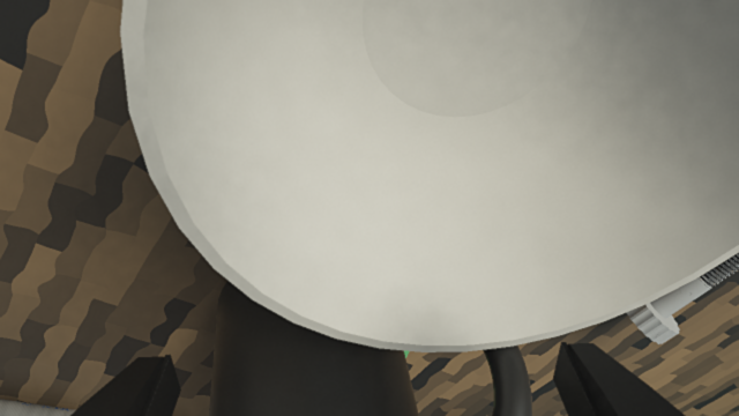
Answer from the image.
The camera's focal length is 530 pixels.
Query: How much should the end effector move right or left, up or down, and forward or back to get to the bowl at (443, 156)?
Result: 2.4 centimeters to the right, 1.4 centimeters up, 6.8 centimeters forward
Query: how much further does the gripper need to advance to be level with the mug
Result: 2.9 centimeters
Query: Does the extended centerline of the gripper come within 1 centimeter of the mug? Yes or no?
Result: no
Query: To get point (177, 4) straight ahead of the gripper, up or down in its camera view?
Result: up
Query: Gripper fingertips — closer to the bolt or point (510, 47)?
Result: point (510, 47)
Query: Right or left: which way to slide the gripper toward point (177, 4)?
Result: left
